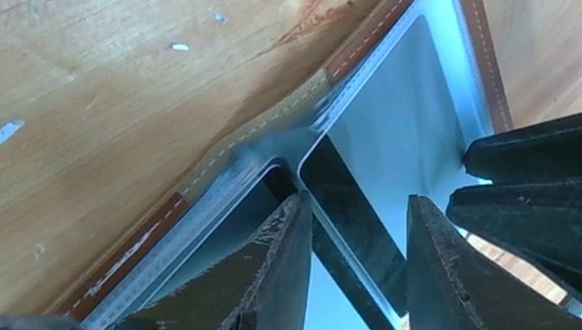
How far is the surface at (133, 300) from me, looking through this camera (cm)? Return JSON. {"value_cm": 14}
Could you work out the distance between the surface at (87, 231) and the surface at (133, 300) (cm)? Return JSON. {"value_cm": 2}
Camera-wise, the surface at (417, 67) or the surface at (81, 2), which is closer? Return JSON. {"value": "surface at (81, 2)"}
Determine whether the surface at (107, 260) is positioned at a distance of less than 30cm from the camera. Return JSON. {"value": true}
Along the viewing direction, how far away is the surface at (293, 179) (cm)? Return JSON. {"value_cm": 15}
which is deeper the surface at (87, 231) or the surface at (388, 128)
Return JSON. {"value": "surface at (388, 128)"}
